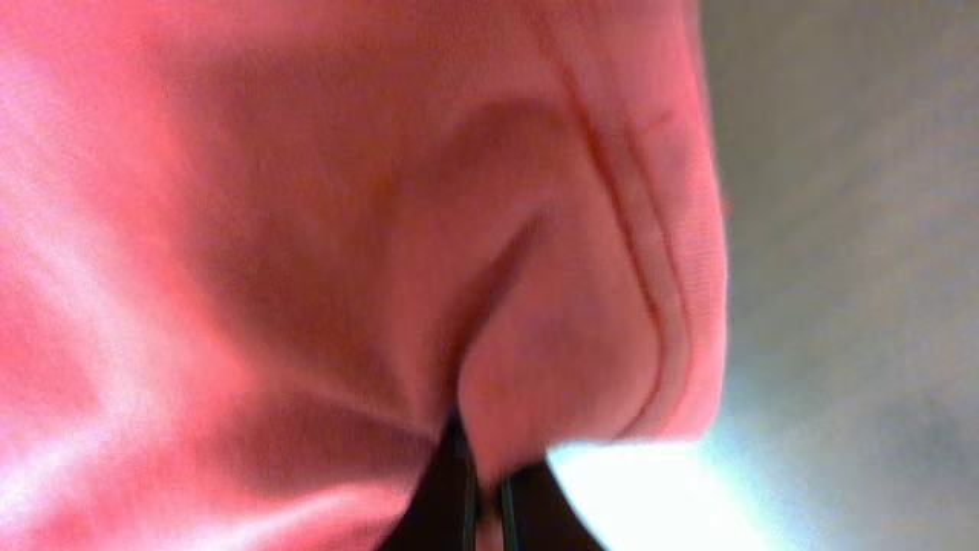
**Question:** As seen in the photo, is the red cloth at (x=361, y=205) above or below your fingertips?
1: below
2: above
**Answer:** 2: above

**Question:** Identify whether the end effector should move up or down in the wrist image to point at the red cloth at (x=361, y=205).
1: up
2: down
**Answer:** 1: up

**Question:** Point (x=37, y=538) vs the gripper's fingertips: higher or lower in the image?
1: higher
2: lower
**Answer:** 2: lower

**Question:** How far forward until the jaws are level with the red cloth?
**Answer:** 1.1 cm

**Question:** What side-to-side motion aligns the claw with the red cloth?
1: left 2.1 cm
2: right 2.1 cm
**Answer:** 1: left 2.1 cm

